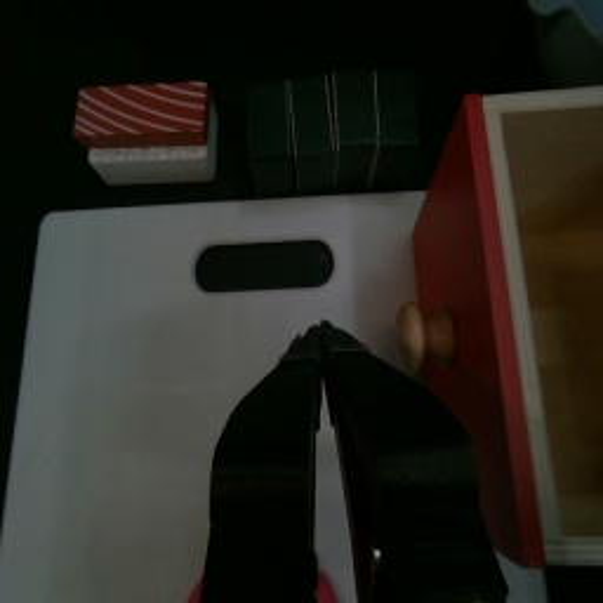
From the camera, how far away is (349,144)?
0.208 metres

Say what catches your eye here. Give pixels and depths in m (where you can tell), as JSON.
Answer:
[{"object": "round knob", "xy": [420, 338]}, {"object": "red-and-white toy", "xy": [142, 126], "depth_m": 0.219}, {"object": "white board", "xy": [142, 403]}]

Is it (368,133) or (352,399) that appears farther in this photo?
(368,133)

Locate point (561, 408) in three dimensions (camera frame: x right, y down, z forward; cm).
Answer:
(14.1, 4.3, 19.8)

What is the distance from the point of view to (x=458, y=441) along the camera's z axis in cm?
7.3

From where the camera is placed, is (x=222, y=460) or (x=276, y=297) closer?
(x=222, y=460)

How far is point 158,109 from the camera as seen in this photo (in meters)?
0.221

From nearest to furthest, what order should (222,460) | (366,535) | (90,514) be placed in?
(222,460) → (366,535) → (90,514)

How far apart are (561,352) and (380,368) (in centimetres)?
16.0

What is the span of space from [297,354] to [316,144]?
12.4 centimetres

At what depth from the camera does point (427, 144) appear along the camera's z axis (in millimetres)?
243

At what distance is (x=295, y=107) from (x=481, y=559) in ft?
0.634

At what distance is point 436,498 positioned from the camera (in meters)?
0.071

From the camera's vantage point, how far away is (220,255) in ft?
0.738

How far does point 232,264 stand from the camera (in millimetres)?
224

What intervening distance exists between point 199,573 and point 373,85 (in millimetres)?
224

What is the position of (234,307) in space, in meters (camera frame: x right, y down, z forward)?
(-0.039, 0.003, 0.217)

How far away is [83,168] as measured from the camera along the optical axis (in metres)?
0.245
